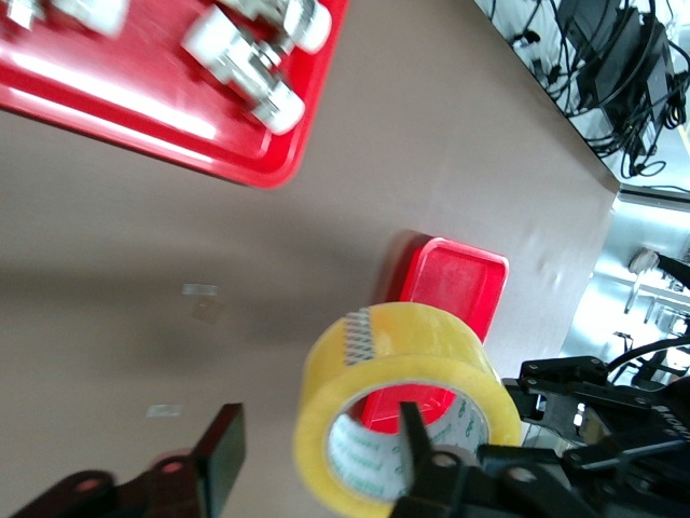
Which direction and how far sideways to align the fingertips with the tape at (391,344)? Reply in plain English.
Just about 0.036 m to the right.
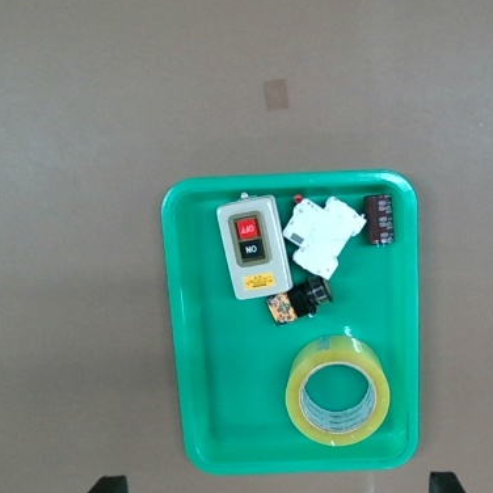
Which direction and how far sideways to align the fingertips with the tape at (349,426)? Reply in plain English.
Just about 0.049 m to the right.
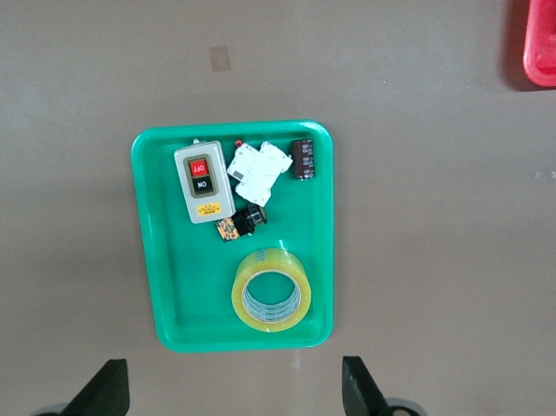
Which direction and how far sideways to align the fingertips with the tape at (280,316)? Reply in plain English.
Just about 0.040 m to the right.
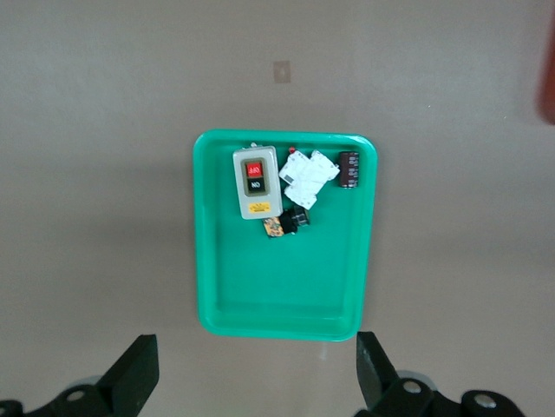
Which direction and how far sideways to align the fingertips with the green tray at (291,286)? Reply in plain English.
Just about 0.029 m to the right.
